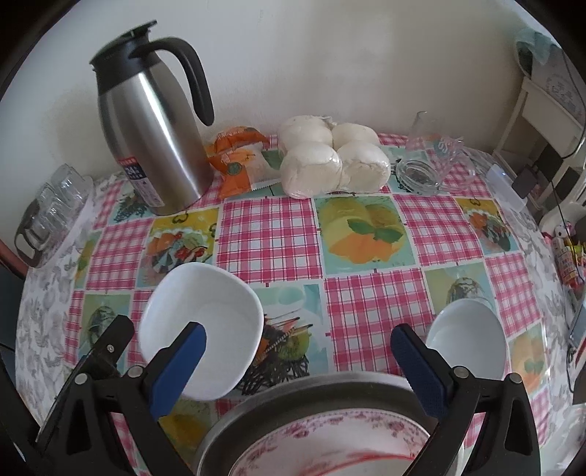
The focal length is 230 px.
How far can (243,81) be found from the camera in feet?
1.004

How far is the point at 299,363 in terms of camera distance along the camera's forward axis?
0.206 meters

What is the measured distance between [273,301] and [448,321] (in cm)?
18.3

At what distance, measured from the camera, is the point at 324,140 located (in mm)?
261

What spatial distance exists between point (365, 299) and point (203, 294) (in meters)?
0.171

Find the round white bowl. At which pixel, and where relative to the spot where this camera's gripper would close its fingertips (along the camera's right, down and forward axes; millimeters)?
(469, 341), offset (181, 51, 46)

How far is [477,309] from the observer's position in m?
0.171

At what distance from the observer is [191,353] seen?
0.292 feet

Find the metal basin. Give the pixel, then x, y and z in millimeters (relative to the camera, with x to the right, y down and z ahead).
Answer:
(330,399), at (24, 102, 139)

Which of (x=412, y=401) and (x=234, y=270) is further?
(x=234, y=270)

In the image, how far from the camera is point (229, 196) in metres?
0.284

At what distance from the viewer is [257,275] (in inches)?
9.81

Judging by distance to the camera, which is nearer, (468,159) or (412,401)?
(412,401)

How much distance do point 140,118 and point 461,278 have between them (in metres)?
0.443

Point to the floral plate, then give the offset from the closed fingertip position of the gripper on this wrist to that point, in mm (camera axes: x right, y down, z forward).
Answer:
[330,447], offset (26, 121, 8)

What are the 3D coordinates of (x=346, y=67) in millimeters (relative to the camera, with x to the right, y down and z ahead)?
(90, -351, 296)

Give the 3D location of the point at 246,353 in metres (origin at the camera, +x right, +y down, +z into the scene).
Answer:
(-0.039, 0.072, 0.157)

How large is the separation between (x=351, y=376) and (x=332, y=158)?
0.228 meters

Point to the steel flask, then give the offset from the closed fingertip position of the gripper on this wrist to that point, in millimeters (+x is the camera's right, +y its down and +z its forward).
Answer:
(154,136), offset (-171, -182, 70)

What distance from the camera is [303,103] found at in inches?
14.23

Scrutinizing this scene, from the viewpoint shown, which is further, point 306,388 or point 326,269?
point 326,269
